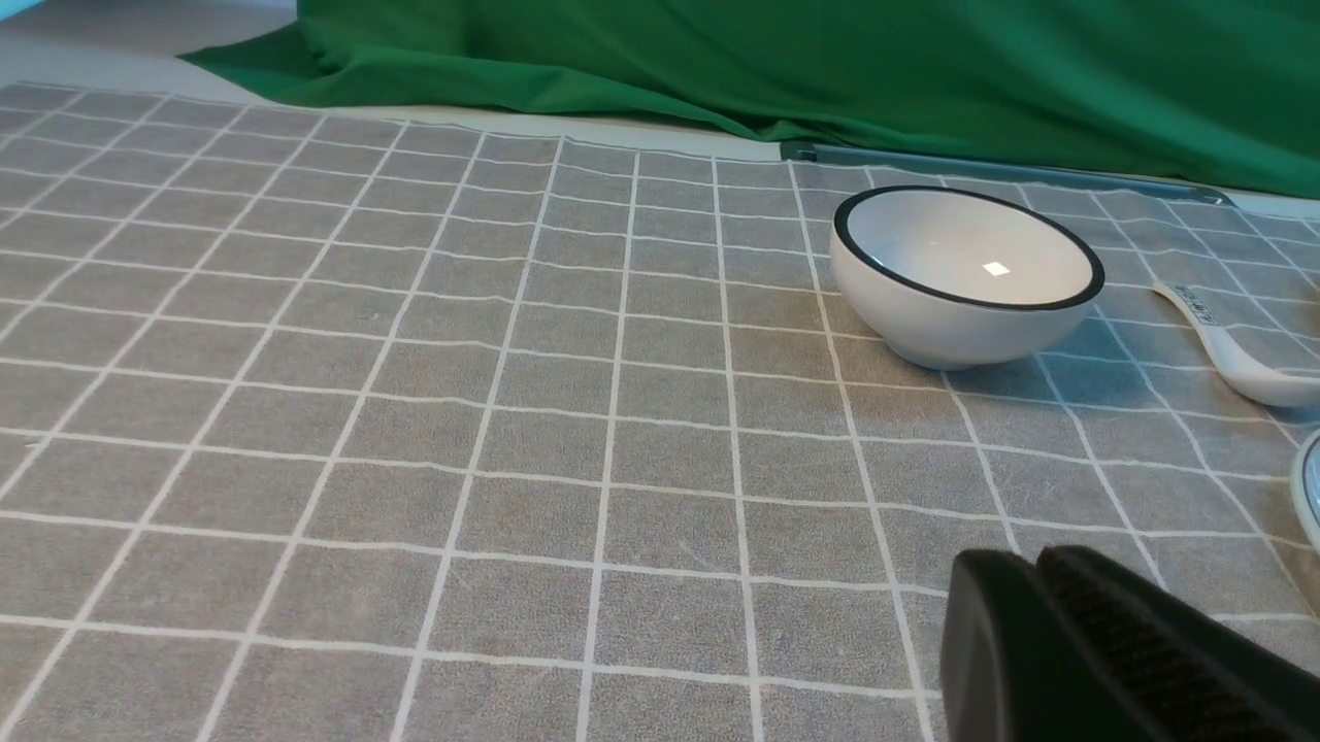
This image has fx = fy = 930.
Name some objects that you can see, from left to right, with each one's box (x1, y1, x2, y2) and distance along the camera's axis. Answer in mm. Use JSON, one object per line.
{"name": "green cloth", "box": [184, 0, 1320, 198], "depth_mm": 609}
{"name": "white bowl", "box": [831, 187, 1104, 370], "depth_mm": 433}
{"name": "white spoon", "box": [1152, 281, 1320, 407], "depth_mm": 423}

